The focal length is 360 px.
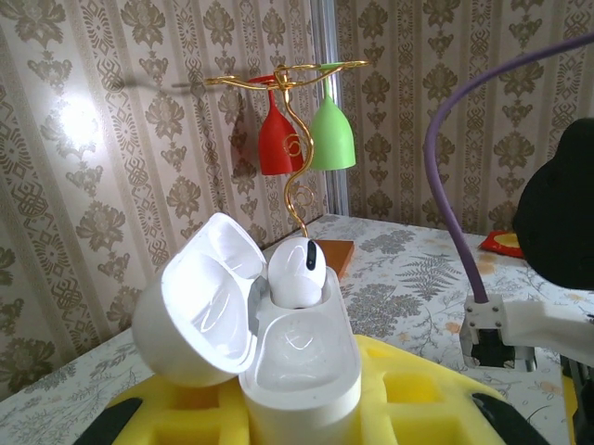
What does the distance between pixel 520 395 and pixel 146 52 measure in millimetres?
644

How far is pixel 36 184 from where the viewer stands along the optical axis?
44.8cm

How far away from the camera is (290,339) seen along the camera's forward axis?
70 millimetres

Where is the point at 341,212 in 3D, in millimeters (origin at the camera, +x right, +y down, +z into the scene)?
(107, -27, 950)

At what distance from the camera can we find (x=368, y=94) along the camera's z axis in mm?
818

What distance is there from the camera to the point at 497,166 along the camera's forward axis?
70.1cm

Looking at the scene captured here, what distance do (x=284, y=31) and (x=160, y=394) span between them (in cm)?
81.1

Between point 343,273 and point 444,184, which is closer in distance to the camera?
point 343,273

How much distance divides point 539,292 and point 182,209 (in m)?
0.569

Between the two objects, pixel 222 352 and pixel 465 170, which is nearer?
pixel 222 352

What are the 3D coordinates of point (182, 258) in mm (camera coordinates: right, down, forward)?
(-22, 6, 67)

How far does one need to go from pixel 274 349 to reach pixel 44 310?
52.9 cm

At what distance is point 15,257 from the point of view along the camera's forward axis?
0.439 metres

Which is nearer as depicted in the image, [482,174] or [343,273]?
[343,273]

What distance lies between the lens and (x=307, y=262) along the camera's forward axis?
0.296 ft

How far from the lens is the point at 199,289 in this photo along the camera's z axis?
66 mm

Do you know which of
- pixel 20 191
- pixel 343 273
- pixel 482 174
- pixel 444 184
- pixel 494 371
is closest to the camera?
pixel 494 371

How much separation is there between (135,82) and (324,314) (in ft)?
1.841

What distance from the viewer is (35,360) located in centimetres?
46.9

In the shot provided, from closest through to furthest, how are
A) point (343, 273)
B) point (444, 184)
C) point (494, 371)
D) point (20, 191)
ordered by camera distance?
point (494, 371) < point (20, 191) < point (343, 273) < point (444, 184)

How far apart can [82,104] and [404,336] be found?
1.710 feet

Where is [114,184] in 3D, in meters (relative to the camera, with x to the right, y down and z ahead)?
(-0.270, -0.055, 0.522)

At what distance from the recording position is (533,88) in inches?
24.63
